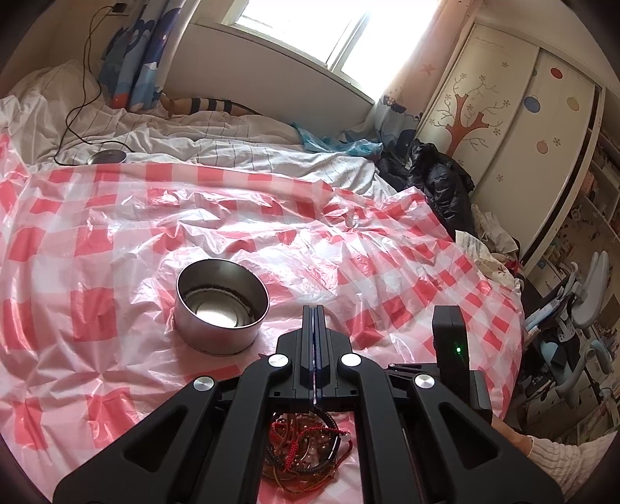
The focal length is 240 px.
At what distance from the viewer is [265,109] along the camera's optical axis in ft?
3.178

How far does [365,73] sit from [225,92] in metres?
0.885

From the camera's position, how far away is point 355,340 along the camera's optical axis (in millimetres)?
311

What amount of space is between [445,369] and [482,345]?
1.159ft

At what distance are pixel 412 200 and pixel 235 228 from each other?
0.707 metres

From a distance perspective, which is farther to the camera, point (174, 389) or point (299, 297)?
point (299, 297)

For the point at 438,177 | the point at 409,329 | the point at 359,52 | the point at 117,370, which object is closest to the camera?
the point at 117,370

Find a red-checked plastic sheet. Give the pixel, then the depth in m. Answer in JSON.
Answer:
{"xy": [116, 240], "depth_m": 0.233}

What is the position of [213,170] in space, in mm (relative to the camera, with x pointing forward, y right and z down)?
(460, -202, -176)

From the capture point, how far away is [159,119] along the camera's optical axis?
57.2 centimetres

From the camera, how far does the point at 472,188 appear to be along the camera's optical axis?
44.10 inches

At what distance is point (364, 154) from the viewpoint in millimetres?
1101

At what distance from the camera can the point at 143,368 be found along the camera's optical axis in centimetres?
15.8

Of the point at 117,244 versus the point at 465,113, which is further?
the point at 465,113

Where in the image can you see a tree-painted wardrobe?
(515, 128)

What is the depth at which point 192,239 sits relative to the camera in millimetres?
321

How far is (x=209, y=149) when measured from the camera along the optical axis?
0.598 m

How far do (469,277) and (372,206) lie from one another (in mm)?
416

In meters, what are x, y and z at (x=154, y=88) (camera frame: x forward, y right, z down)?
(0.537, -0.519, -0.553)
